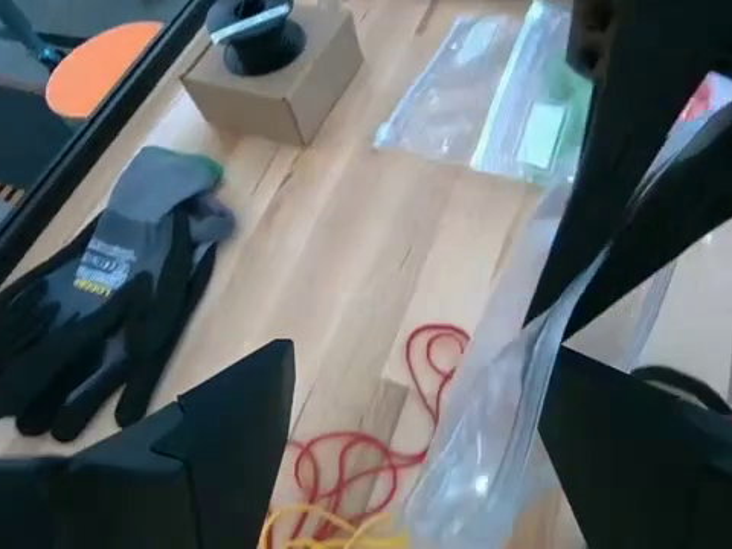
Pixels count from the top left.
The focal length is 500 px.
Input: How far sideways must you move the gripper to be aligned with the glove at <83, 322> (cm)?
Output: 20.4 to the left
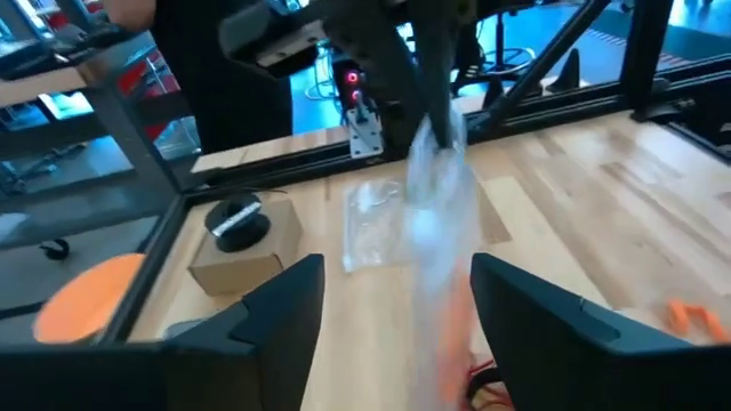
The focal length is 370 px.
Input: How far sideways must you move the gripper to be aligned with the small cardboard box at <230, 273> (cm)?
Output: 16.7 to the left
